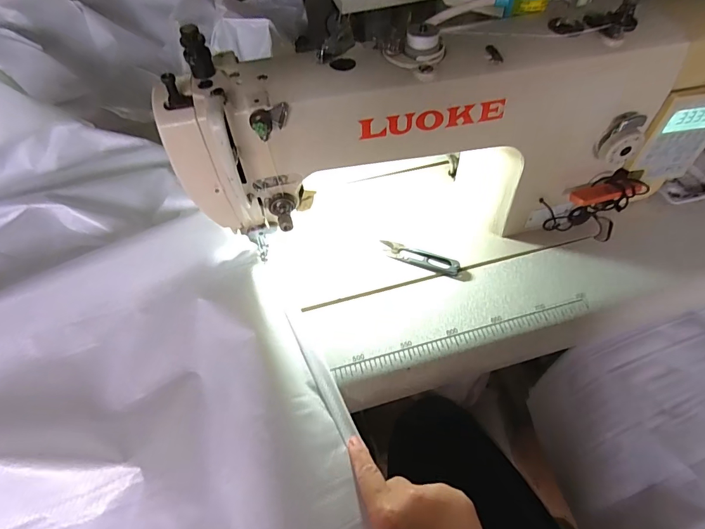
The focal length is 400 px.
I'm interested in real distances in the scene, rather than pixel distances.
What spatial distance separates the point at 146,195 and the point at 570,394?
65.6 centimetres

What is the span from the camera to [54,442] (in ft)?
1.08

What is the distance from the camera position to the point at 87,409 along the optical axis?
351 millimetres

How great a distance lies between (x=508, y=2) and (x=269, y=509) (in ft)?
1.69

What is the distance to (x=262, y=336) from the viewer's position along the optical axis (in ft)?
1.32

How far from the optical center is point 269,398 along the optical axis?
0.37 meters

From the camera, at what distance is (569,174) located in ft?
1.42

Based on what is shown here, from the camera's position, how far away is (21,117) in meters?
0.47

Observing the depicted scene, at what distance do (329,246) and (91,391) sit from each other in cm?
27.9

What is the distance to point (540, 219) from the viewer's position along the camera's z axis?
18.71 inches

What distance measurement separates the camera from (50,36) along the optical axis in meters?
1.00

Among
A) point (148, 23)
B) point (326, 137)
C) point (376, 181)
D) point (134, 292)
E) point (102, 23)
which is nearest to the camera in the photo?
point (326, 137)

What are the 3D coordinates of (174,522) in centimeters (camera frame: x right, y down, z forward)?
(-14.5, 21.1, 34.0)

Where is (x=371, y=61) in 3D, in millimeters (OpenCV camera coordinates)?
(16, -165, 323)

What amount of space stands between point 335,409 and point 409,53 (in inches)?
12.68

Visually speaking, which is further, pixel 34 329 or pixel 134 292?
pixel 134 292

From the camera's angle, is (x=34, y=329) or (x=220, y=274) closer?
(x=34, y=329)

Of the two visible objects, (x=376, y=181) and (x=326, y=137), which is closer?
(x=326, y=137)

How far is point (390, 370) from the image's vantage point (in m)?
0.40

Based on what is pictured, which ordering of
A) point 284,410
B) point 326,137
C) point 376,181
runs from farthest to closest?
point 376,181 → point 284,410 → point 326,137

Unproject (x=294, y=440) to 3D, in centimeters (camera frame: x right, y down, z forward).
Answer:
(-5.0, 15.2, 35.4)

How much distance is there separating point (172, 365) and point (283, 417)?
121 mm

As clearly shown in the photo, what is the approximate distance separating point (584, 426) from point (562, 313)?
0.27 m
